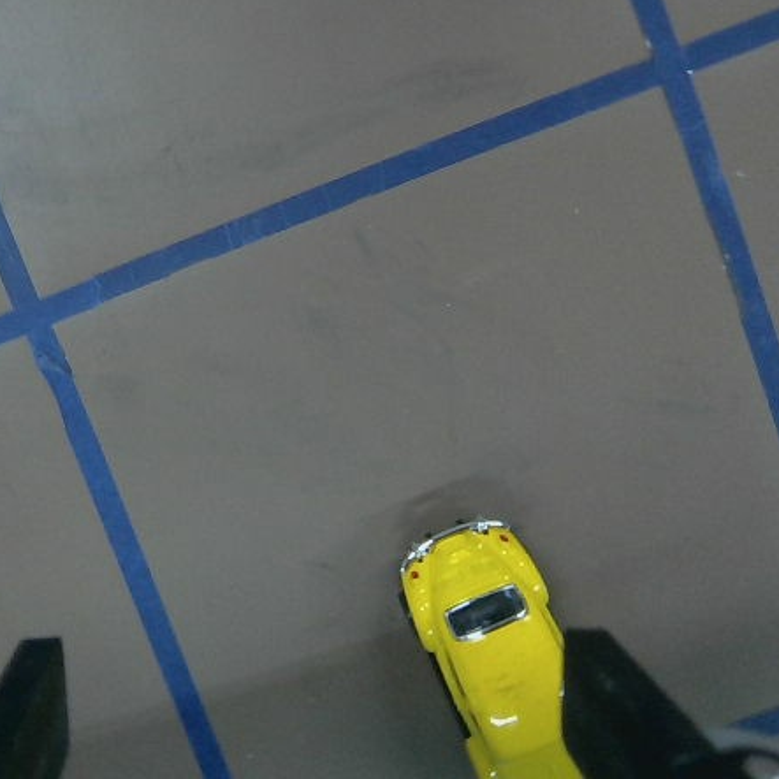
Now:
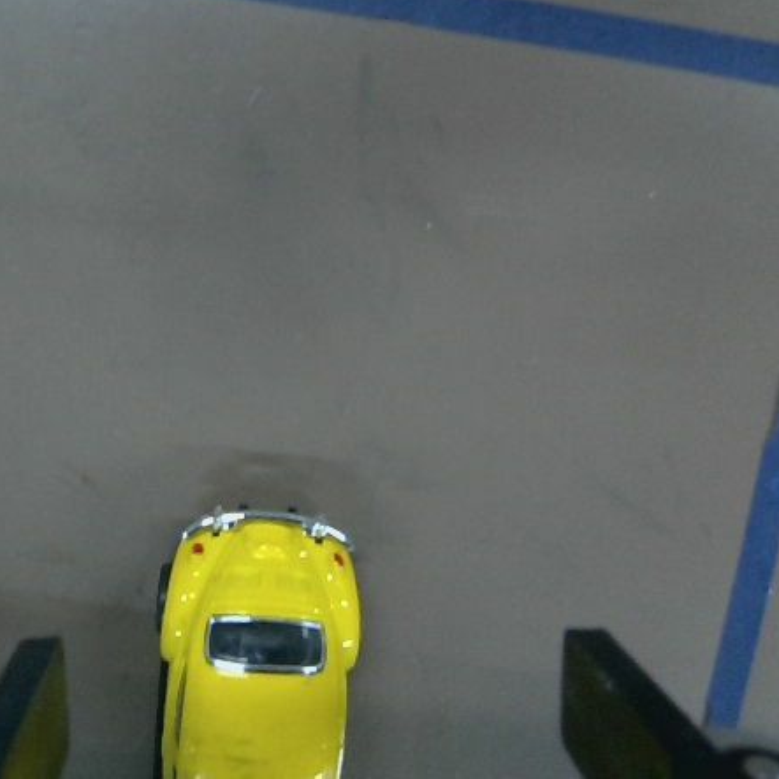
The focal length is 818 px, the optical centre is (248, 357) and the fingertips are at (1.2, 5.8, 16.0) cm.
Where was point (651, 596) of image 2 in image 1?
[723, 455]
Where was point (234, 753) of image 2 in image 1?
[500, 686]
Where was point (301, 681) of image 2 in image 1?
[519, 624]
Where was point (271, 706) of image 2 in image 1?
[508, 647]
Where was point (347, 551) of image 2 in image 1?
[506, 530]
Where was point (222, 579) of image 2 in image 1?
[439, 586]
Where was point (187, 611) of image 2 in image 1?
[428, 615]
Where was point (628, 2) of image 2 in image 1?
[495, 107]
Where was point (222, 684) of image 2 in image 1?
[472, 649]
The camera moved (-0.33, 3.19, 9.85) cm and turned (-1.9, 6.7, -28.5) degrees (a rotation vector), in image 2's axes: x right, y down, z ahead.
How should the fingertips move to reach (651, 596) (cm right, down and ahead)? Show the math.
In image 1: (723, 455)
Lens distortion: small
Corrected for the turn = (723, 455) rotated by (1.9, -6.7, 28.5) degrees = (514, 604)
Disparity in x = 514 - 651 = -137 px
Pixels from centre = 514 - 248 = 266 px
Depth = (focal length * move right - pixels from centre * move ahead) / disparity = (818 * (-0.33) - 266 * 9.85) / (-137) = (-269.94 - 2620.1) / (-137) = -2890.04 / (-137) = 21.1 cm
Right of the camera = (x - centre x) * depth / focal length = (651 - 248) * 21.1 / 818 = 10.4 cm
Down from the camera = (y - centre y) * depth / focal length = (596 - 357) * 21.1 / 818 = 6.2 cm
From the fingertips = (right, down, depth) - fingertips = (10.4, 6.2, 21.1) - (1.2, 5.8, 16.0) = (9.2, 0.4, 5.1) cm
Would the fingertips close on that exact spot? no
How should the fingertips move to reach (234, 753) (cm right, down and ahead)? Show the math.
In image 1: (500, 686)
Lens distortion: small
Corrected for the turn = (500, 686) rotated by (1.9, -6.7, 28.5) degrees = (226, 705)
Disparity in y = 705 - 753 = -48 px
Pixels from centre = 705 - 357 = 348 px
Depth = (focal length * move down - pixels from centre * move ahead) / disparity = (818 * 3.19 - 348 * 9.85) / (-48) = (2609.42 - 3427.8) / (-48) = -818.38 / (-48) = 17.0 cm
Right of the camera = (x - centre x) * depth / focal length = (234 - 248) * 17.0 / 818 = -0.3 cm
Down from the camera = (y - centre y) * depth / focal length = (753 - 357) * 17.0 / 818 = 8.2 cm
From the fingertips = (right, down, depth) - fingertips = (-0.3, 8.2, 17.0) - (1.2, 5.8, 16.0) = (-1.5, 2.4, 1.0) cm
Would the fingertips close on that exact spot? no
